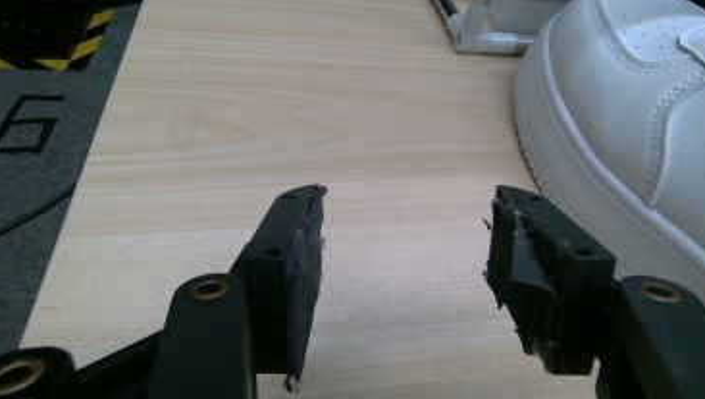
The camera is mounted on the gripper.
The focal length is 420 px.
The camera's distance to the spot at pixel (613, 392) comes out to 7 centimeters.
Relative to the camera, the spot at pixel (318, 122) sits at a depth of 19 centimeters.
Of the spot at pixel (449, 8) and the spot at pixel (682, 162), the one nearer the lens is the spot at pixel (682, 162).
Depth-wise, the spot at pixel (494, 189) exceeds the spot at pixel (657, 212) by 4 centimeters.
